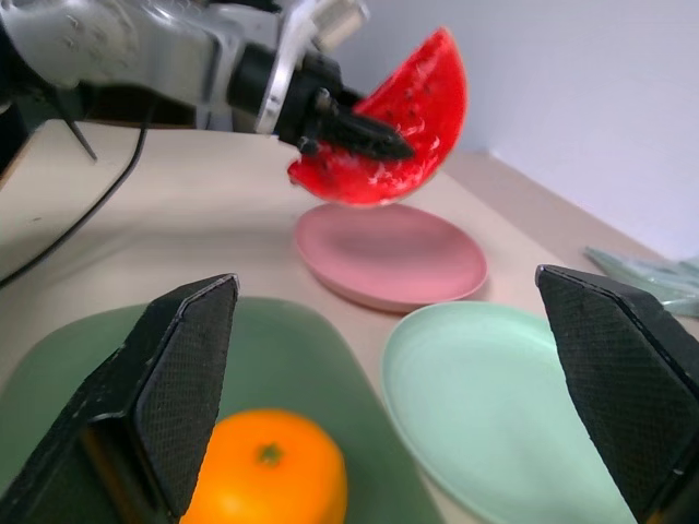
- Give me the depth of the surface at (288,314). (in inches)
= 13.5
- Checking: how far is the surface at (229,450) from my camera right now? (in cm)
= 18.0
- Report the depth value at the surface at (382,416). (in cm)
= 27.2
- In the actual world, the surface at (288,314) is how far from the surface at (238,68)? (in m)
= 0.181
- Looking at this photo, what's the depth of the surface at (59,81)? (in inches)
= 10.3
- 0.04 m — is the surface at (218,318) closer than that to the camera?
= No.
